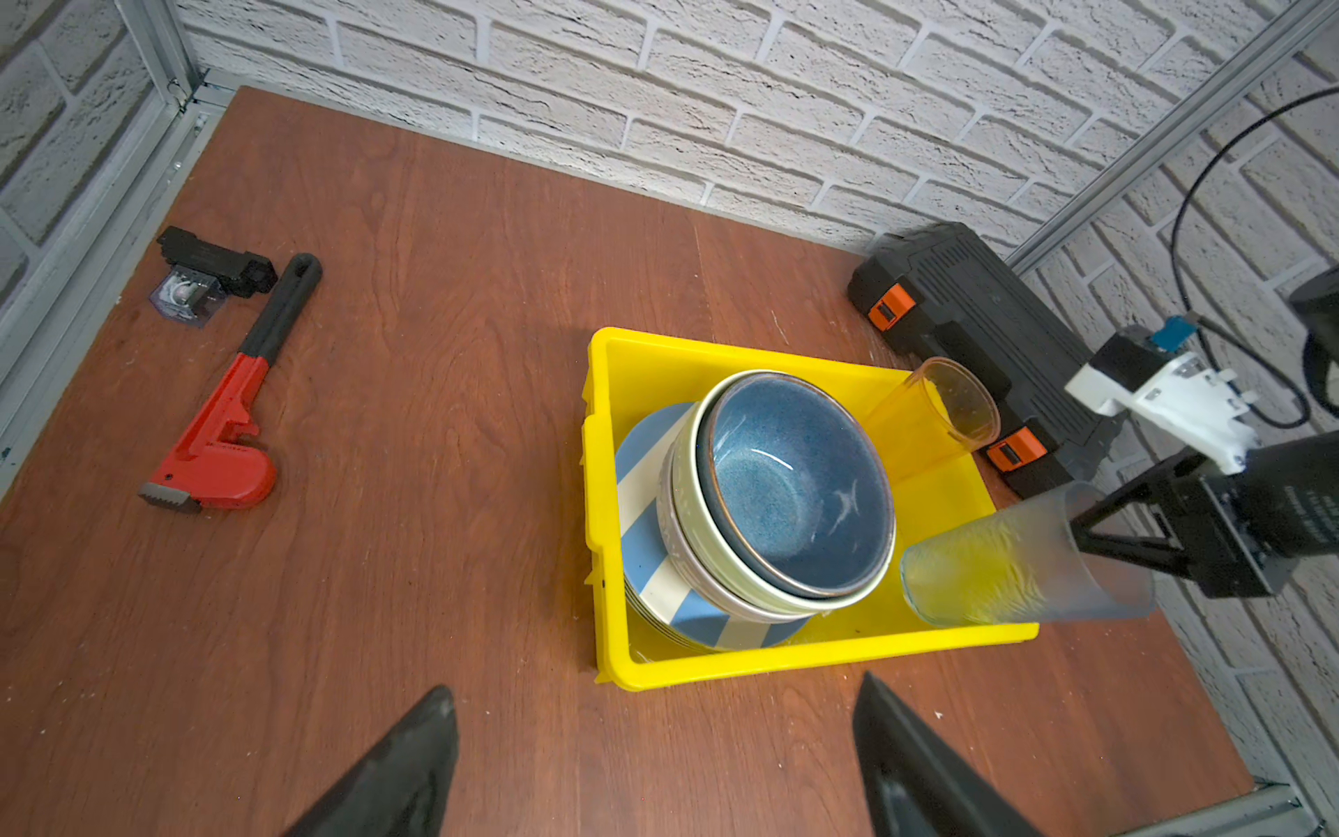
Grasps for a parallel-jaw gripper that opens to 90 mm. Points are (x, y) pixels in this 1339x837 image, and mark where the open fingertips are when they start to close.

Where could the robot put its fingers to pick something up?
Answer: [[142, 302], [278, 266]]

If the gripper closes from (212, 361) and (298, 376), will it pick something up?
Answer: Yes

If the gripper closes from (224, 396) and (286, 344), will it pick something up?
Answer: No

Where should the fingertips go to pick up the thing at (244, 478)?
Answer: [[224, 363], [285, 377]]

